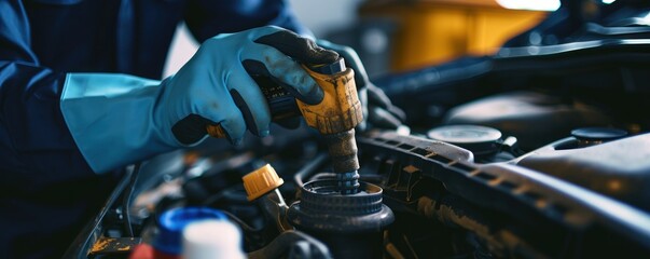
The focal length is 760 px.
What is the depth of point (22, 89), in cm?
80.6
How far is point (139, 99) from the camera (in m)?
0.833
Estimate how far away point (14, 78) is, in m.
0.819
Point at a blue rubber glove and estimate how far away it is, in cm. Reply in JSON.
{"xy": [188, 98], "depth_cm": 78.6}
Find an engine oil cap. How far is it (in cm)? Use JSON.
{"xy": [468, 137], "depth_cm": 81.7}
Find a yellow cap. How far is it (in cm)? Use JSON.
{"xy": [261, 181], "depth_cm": 73.2}
